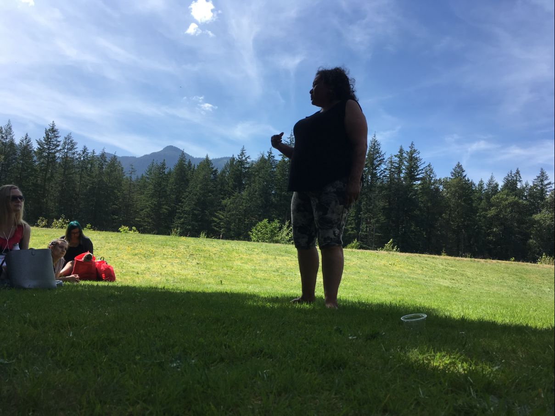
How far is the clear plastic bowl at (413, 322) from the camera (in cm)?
239.5
